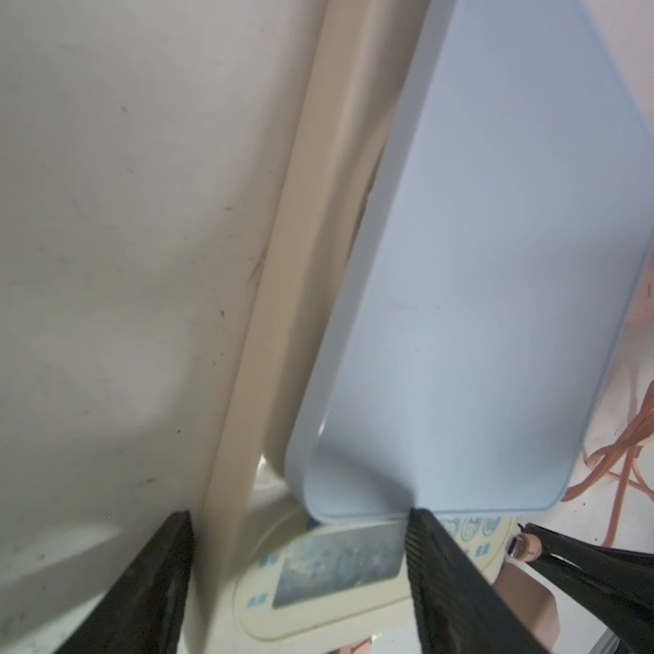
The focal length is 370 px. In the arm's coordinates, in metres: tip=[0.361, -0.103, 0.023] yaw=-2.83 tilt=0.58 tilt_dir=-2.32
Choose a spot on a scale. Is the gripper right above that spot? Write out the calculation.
Scale: pixel (299, 584)
Going straight down, the gripper lands at: (302, 529)
Error right in the image ≈ -0.003 m
Error up in the image ≈ -0.010 m
Image right, in the arm's axes = (cos(yaw), sin(yaw)) = (cos(-2.83), sin(-2.83)) = (-0.952, -0.307)
Image up, in the arm's axes = (-sin(yaw), cos(yaw)) = (0.307, -0.952)
Move = error right × image right + error up × image up = -0.003 × (-0.952, -0.307) + (-0.010) × (0.307, -0.952) = (0.000, 0.010) m
Target = tip + move = (0.361, -0.103) + (0.000, 0.010) = (0.361, -0.093) m
Distance to move = √(0.000² + 0.010²) = 0.010 m
Lined up (within 0.02 m)? 0.010 < 0.02, so yes
